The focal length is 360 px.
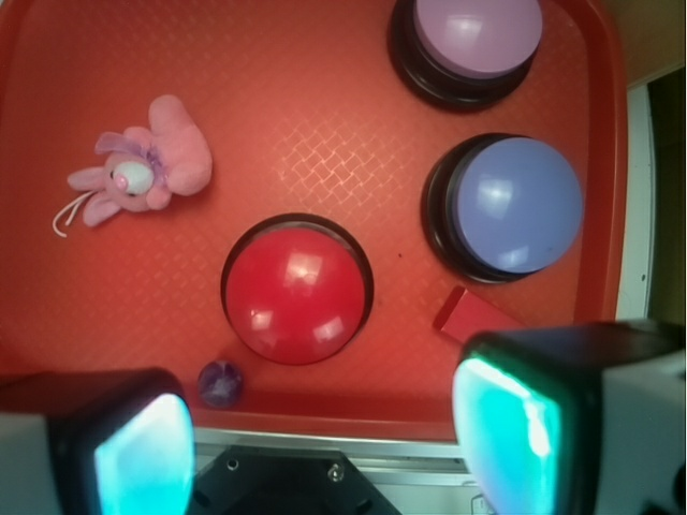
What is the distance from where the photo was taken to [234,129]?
0.21 m

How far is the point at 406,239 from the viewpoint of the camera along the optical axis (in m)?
0.21

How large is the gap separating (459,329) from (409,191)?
3.40 inches

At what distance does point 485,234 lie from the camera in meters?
0.18

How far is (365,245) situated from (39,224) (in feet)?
0.66

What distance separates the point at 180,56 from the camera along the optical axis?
203mm

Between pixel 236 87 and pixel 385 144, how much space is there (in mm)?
94

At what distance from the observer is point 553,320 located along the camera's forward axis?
21.6 centimetres

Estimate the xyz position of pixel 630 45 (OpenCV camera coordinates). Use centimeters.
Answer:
(18.8, -13.4, 19.1)

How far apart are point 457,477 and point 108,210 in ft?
0.86

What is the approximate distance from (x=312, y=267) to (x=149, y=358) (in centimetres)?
12.1

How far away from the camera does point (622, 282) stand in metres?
0.22

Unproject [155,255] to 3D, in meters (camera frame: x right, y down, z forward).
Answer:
(-0.102, -0.004, 0.209)

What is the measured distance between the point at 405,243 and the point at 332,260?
2.23 inches

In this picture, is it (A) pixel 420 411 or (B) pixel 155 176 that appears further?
(A) pixel 420 411

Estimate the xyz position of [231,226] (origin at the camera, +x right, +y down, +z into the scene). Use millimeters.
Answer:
(-56, -21, 209)

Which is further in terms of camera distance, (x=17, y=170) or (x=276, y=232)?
(x=17, y=170)

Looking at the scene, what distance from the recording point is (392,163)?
0.685 ft

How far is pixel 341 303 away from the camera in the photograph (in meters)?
0.18

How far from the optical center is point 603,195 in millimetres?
203

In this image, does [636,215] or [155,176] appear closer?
[155,176]
